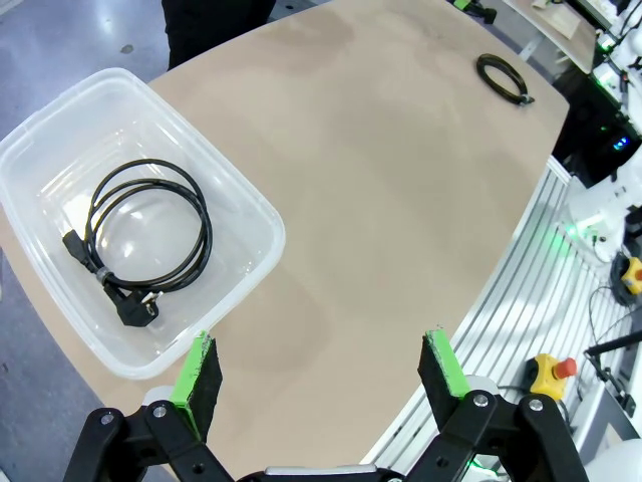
Prompt: Is pixel 442,20 nearer the camera than pixel 102,98, or is it the reverse?
Response: pixel 102,98

Prompt: is pixel 193,65 more distant from the lens than pixel 61,363
Response: no

Prompt: I need the actual distance from pixel 220,274 to pixel 86,136, not the on-screen one. In centimeters, please. Digits only.
Response: 26.3

Prompt: Please estimate how far pixel 442,20 lies from pixel 102,98. In centimeters, please. Digits only.
Response: 82.9

Prompt: Looking at this photo, what's the depth of pixel 220,274? In centimeters, please. Digits only.
Response: 41.3

Prompt: Which is closest to the camera between pixel 86,136 and pixel 81,21?
Response: pixel 86,136

Prompt: What's the as-the-crow-flies distance from pixel 193,65 to pixel 81,21? In centimeters, please. Digits only.
Response: 206.7

